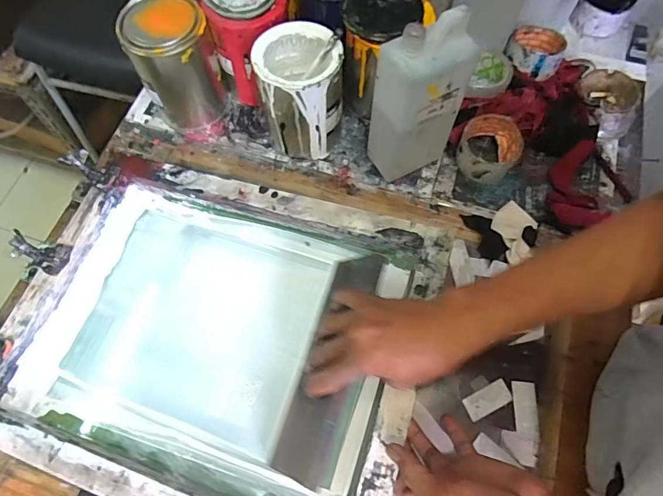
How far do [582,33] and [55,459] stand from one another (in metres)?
0.939

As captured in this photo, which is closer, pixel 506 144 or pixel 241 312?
pixel 241 312

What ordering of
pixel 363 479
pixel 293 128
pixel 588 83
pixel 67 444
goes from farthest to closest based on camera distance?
1. pixel 588 83
2. pixel 293 128
3. pixel 67 444
4. pixel 363 479

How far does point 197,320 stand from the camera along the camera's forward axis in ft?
1.689

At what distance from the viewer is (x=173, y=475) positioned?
442mm

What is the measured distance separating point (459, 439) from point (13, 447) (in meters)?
0.444

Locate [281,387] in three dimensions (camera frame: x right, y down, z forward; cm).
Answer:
(-5.4, 15.2, 47.0)

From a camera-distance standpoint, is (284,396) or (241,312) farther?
(241,312)

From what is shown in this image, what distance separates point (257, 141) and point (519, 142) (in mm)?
366

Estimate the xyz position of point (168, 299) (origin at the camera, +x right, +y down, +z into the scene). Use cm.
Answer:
(-19.9, 6.3, 52.6)

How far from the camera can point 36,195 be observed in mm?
1502

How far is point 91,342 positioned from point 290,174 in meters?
0.331

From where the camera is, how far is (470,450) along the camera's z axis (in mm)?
412

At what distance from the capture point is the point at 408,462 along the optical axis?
0.360m

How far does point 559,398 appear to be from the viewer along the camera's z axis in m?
0.488

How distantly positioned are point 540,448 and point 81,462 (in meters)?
0.475

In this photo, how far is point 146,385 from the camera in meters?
0.485

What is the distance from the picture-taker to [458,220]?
23.01 inches

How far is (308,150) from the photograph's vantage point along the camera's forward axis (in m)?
0.606

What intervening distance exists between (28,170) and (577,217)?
1.679 metres

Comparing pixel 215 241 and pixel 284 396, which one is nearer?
pixel 284 396

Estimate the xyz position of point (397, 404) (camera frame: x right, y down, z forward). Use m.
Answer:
(0.063, 0.150, 0.413)

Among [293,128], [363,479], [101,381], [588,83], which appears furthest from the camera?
[588,83]
